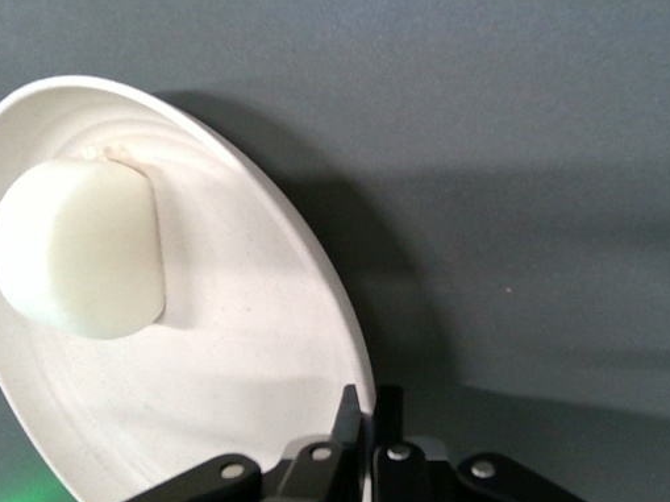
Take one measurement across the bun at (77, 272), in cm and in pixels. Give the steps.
Real span ≈ 5.5 cm
Endpoints: (77, 158), (77, 335)
Span in the image = 335 − 158 = 177 px
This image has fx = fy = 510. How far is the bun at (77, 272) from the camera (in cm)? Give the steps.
Depth = focal length × real span ÷ span in the image = 510 × 5.5 ÷ 177 = 15.8 cm
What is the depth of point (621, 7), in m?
0.107
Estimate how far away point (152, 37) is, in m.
0.163
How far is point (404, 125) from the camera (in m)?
0.137
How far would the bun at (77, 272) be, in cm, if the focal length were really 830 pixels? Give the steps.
Depth = focal length × real span ÷ span in the image = 830 × 5.5 ÷ 177 = 25.8 cm
